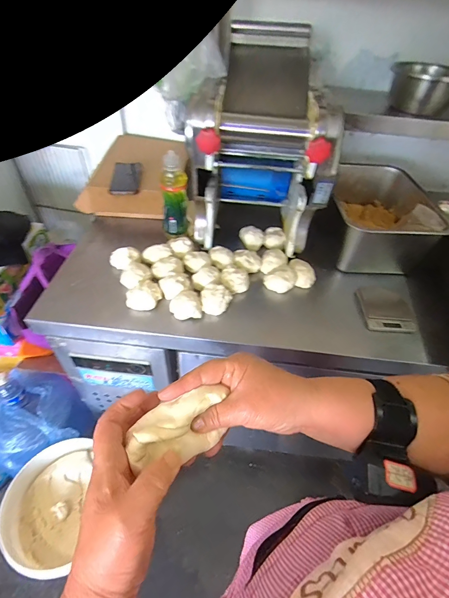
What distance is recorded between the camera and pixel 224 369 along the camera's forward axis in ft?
0.940

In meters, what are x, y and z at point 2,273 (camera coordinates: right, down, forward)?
(-0.684, -0.079, 0.966)

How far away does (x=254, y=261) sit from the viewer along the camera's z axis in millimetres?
789

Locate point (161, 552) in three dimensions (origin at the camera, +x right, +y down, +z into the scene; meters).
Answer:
(-0.208, 0.837, 1.034)

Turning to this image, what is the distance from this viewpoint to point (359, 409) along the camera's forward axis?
10.89 inches

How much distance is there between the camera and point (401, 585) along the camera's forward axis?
0.588 feet

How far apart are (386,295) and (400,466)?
0.558 meters

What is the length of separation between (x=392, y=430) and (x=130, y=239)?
0.835 m

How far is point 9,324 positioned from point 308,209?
36.97 inches

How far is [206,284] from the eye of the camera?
2.403ft

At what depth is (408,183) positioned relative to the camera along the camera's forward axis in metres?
0.901

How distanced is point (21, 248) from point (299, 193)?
866mm

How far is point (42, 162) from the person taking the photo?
123.0 cm

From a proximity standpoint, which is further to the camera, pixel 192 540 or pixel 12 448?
pixel 192 540

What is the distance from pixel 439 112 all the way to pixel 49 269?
1.200 meters

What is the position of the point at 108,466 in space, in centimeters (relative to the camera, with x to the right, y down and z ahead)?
(-8.9, 12.9, 24.0)

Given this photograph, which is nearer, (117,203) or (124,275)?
(124,275)

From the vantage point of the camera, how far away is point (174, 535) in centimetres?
106.7

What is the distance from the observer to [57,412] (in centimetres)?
97.4

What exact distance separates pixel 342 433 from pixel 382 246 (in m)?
0.608

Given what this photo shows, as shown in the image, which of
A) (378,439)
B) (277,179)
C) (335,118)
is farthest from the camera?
(277,179)

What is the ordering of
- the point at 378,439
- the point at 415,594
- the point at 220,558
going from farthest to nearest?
the point at 220,558
the point at 378,439
the point at 415,594

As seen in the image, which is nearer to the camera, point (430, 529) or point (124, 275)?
point (430, 529)
